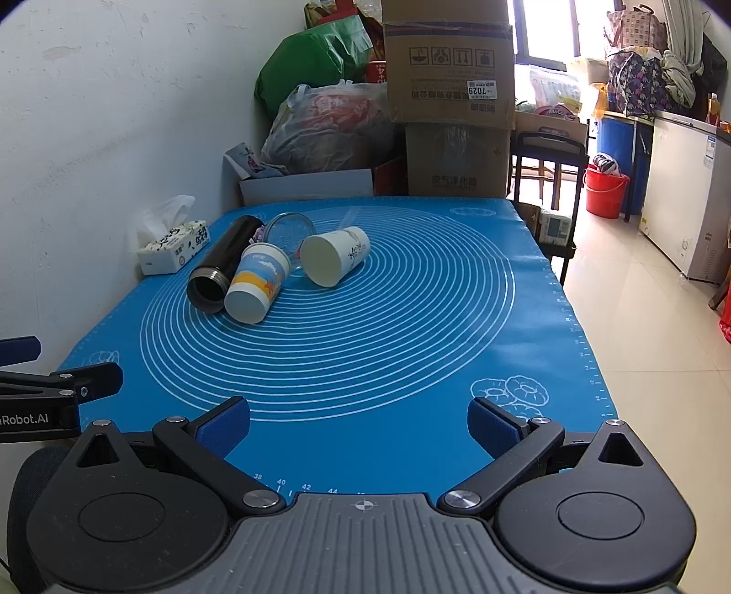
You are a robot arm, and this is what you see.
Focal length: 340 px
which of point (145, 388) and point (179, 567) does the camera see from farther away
point (145, 388)

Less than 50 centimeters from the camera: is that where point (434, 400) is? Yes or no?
yes

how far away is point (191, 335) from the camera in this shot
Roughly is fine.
~39 centimeters

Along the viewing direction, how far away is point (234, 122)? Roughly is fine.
~78 centimeters

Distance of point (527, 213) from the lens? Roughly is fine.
~79 centimeters

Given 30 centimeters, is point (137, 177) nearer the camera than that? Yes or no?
no

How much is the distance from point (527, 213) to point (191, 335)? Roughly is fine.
~82 centimeters

